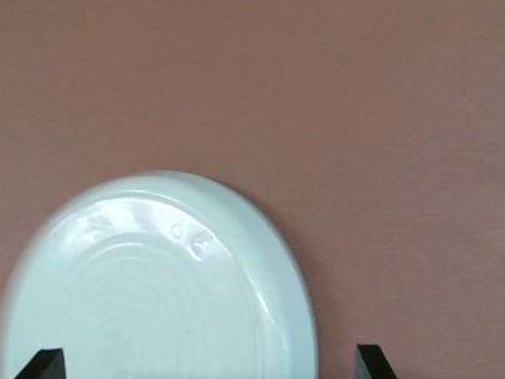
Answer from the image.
For alignment with the plate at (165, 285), would you move the gripper left or right? Format: JSON -> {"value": "left"}
wrist view, how much up or down to line the jaws with the plate? [mm] Format: JSON Count up as positive. -> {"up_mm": 2}
Is the plate beyond where the jaws end up after a 200 mm advance along their pointing direction? Format: JSON -> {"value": false}
